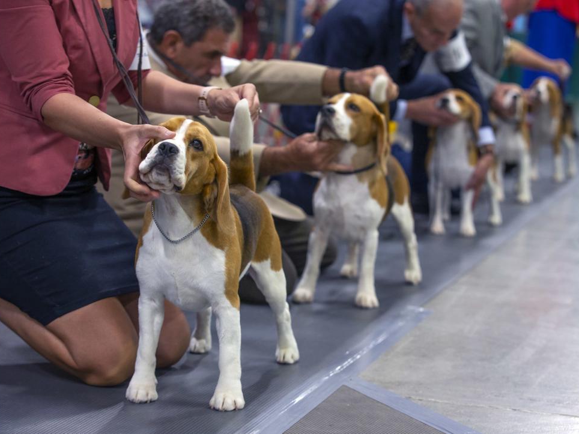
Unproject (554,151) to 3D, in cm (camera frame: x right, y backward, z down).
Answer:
(251, -721, -62)

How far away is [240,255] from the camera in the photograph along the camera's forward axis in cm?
211

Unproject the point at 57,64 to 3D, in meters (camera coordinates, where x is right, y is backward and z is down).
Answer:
(-0.64, -2.08, -0.42)

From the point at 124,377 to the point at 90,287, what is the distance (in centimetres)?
29

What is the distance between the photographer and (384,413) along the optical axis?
2170 millimetres

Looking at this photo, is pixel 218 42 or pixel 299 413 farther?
pixel 218 42

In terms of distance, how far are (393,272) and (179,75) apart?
58.9 inches

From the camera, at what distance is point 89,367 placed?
2.23 metres

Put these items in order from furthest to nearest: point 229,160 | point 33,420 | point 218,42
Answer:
point 218,42, point 229,160, point 33,420

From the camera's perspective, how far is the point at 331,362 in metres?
2.55

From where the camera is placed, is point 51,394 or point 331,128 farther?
point 331,128

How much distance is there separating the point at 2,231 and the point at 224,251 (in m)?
0.73

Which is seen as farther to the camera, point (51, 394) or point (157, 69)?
point (157, 69)

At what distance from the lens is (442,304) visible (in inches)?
130

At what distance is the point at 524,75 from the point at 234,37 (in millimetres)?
4040

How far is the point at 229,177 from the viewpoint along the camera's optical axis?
7.80 ft

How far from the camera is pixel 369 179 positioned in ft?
10.3

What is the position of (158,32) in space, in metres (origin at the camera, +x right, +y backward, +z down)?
(-0.53, -3.06, -0.75)

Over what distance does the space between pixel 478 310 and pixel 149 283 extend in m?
1.69

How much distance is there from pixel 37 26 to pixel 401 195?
1989mm

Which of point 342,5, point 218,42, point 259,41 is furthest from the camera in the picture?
point 259,41

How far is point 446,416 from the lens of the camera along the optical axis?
2.17 meters

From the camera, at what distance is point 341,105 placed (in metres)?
3.03
